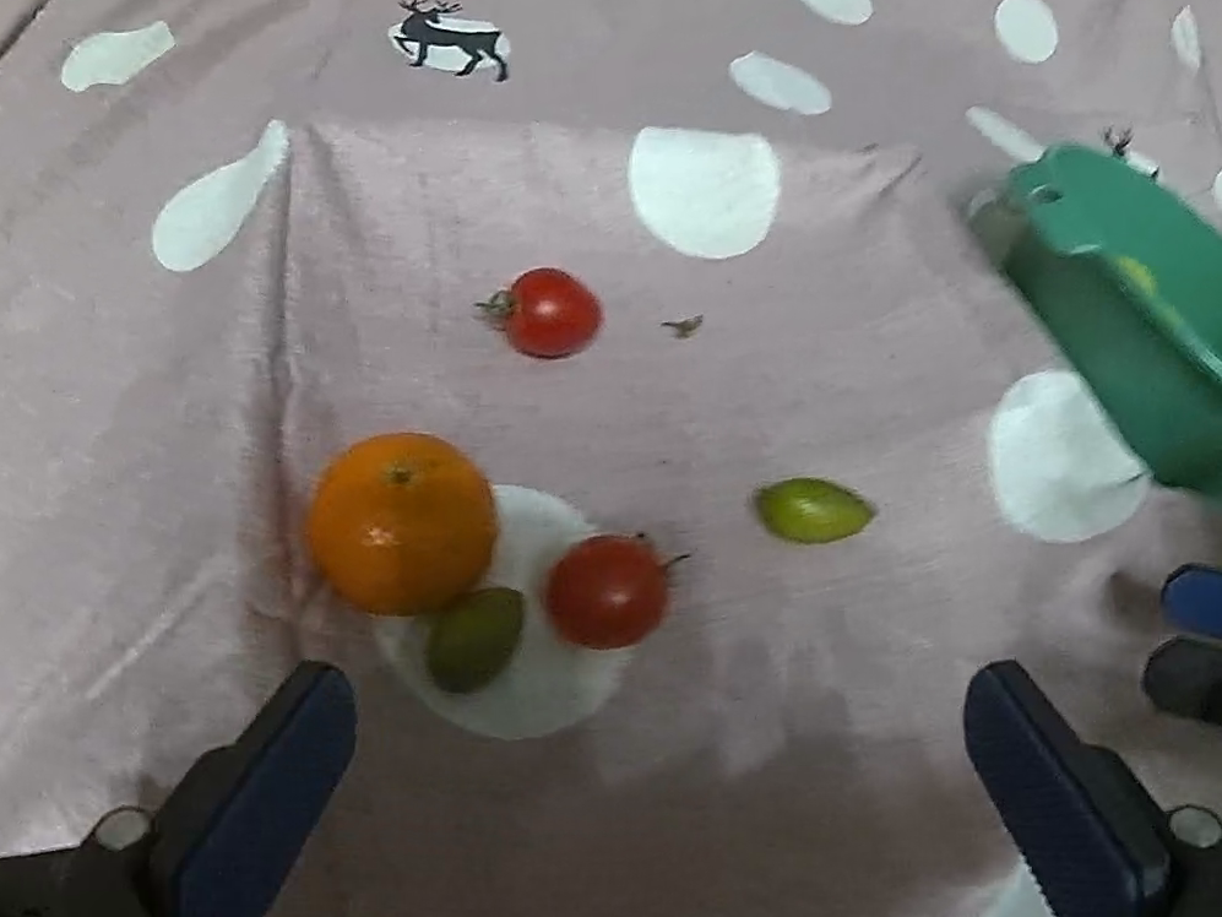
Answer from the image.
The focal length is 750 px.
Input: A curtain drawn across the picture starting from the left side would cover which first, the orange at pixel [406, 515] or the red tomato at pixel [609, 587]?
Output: the orange
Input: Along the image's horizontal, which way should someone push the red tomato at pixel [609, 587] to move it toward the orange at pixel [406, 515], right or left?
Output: left
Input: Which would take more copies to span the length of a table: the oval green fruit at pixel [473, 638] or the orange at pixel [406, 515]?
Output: the oval green fruit
